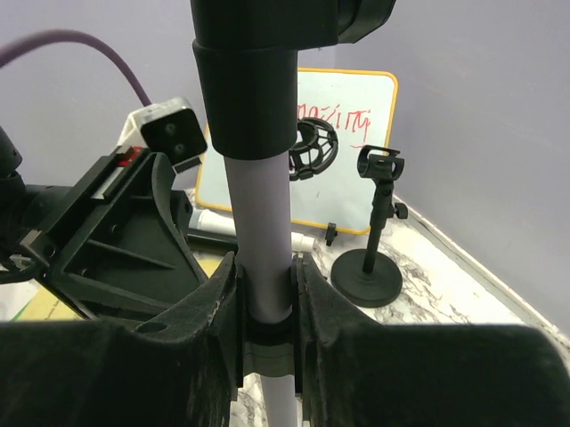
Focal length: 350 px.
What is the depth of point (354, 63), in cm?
73.6
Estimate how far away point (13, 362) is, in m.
0.03
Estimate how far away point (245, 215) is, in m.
0.10
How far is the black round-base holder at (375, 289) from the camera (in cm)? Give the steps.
Real size ≈ 10.8 cm
Edges: (332, 271), (401, 286)
Size in pixels = √((401 - 332)² + (286 - 271)²) = 71 px
Distance = focal length · real size / size in pixels = 350 · 10.8 / 71 = 53.2 cm
